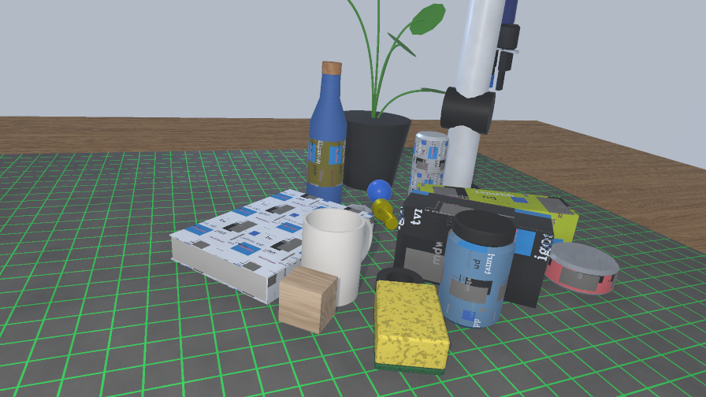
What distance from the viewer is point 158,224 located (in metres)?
0.647

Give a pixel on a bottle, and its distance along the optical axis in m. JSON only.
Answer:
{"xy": [327, 139], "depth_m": 0.704}

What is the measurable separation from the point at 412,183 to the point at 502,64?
0.481m

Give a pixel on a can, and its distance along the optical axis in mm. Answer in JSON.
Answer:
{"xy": [429, 158], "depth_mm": 716}

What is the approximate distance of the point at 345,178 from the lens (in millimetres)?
865

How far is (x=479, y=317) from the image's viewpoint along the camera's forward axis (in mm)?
462

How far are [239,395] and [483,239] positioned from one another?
0.256 m

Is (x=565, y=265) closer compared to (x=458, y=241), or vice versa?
(x=458, y=241)

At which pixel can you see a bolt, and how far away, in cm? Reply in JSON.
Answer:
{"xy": [384, 213], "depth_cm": 69.2}

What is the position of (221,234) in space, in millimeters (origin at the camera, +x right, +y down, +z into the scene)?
(-162, 44, 558)

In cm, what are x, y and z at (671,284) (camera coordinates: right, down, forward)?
(42.0, 11.4, 60.1)

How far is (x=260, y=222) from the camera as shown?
60.0 cm

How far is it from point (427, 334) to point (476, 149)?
1.463 feet

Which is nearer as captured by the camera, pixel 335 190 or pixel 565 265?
pixel 565 265

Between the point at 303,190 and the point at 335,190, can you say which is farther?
the point at 303,190

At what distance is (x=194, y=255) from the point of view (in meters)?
0.534

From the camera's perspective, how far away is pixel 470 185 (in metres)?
0.794

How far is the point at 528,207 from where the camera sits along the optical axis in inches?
25.50

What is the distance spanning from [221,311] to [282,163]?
542mm

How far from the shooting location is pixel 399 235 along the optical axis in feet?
1.798

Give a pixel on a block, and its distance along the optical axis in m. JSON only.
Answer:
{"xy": [307, 298], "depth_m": 0.437}
